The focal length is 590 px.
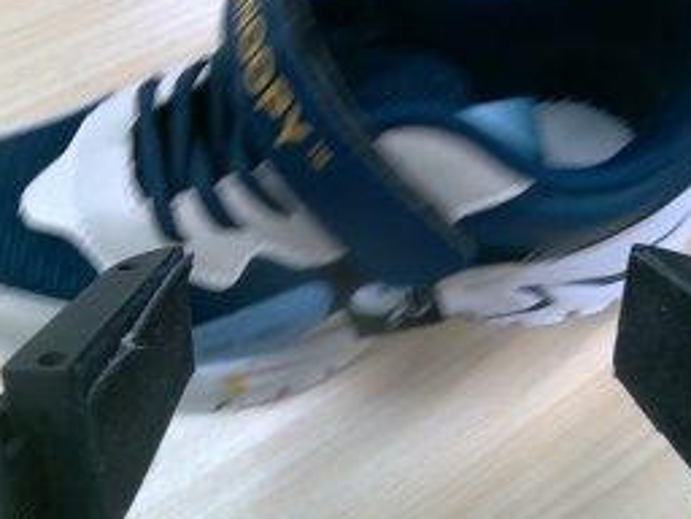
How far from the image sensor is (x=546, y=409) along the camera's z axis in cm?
17.9

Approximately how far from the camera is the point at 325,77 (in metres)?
0.108

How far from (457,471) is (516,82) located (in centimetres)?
11.1

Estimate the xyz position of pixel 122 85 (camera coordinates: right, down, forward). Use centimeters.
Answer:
(-8.2, -6.5, 21.5)

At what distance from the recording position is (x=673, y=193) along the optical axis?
0.122 metres

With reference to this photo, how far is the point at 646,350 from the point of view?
88 mm

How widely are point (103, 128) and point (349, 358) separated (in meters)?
0.094

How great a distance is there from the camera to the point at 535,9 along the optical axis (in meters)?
0.142

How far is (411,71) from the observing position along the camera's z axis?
14.7cm

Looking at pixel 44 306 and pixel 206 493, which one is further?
pixel 206 493

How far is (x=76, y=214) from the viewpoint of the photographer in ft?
0.476

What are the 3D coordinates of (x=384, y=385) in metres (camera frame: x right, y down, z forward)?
(0.012, 0.038, 0.181)

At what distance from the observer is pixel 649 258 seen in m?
0.087

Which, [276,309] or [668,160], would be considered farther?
[276,309]

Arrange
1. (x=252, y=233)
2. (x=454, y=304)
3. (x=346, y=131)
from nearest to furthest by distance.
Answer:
(x=346, y=131)
(x=252, y=233)
(x=454, y=304)

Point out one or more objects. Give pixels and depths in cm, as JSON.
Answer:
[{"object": "navy sneaker", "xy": [344, 163], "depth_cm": 11.0}]

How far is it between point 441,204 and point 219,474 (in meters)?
0.108

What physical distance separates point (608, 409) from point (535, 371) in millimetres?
24
